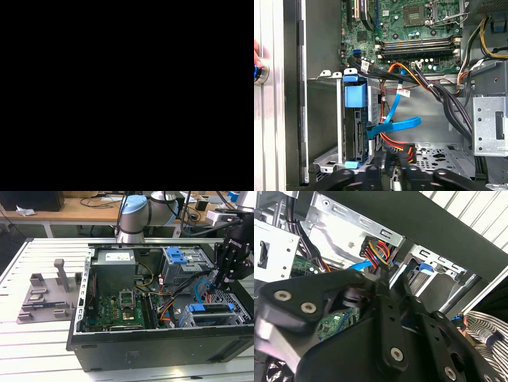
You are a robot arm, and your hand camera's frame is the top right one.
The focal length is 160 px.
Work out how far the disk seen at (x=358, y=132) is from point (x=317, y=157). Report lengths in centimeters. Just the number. 8.3
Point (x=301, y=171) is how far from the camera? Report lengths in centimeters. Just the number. 19.3
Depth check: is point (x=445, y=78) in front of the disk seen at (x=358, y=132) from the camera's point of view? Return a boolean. false
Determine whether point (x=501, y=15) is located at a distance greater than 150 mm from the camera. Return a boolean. true
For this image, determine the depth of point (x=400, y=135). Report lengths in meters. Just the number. 0.339
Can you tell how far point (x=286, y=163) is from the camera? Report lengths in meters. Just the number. 0.192
